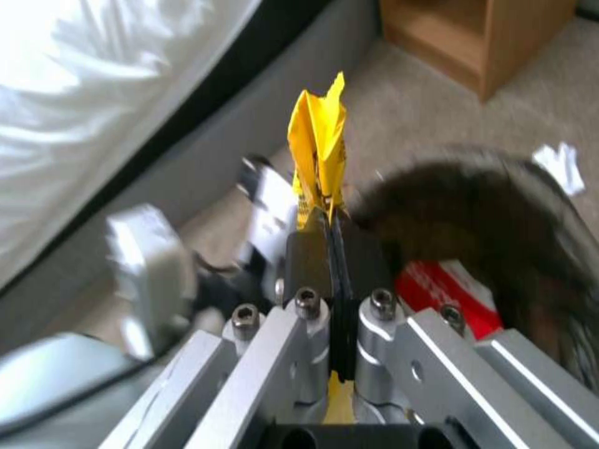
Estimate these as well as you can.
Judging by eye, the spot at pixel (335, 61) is 99.0 centimetres from the camera.
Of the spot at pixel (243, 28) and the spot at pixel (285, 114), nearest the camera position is the spot at pixel (243, 28).
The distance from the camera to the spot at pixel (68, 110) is 69.5 centimetres.
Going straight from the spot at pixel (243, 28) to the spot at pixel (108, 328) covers 78.3 centimetres.
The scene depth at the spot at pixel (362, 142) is 91.8 centimetres.
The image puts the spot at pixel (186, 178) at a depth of 93.5 centimetres.
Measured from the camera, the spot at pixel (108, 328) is 93.3 centimetres away.
